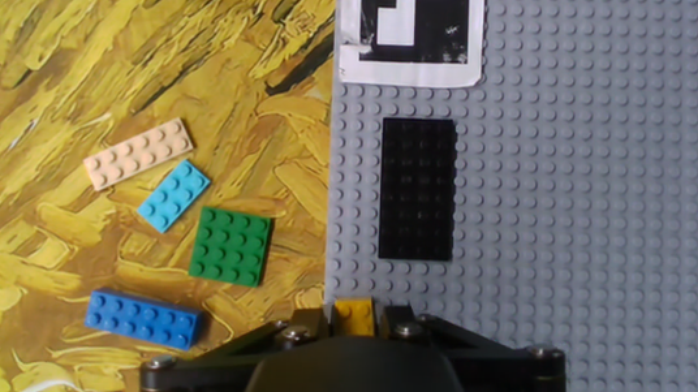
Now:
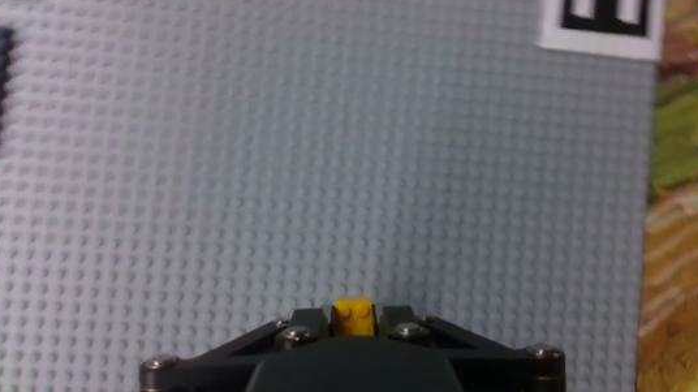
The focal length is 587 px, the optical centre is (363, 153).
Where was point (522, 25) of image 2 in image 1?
out of view
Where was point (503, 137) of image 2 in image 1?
out of view
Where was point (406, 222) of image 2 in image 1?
out of view
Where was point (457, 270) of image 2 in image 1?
out of view
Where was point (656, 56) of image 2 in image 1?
out of view
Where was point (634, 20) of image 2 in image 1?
out of view
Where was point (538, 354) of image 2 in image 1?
on the gripper
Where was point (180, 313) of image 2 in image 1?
out of view
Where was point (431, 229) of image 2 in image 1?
out of view
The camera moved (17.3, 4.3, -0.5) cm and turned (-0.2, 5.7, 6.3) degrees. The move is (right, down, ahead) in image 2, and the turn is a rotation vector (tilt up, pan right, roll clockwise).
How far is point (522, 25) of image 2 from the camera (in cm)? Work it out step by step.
Match in image 1: out of view, so can't triangulate
Estimated depth ≈ 30.8 cm
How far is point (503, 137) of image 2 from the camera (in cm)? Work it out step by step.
Match in image 1: out of view, so can't triangulate
Estimated depth ≈ 30.5 cm
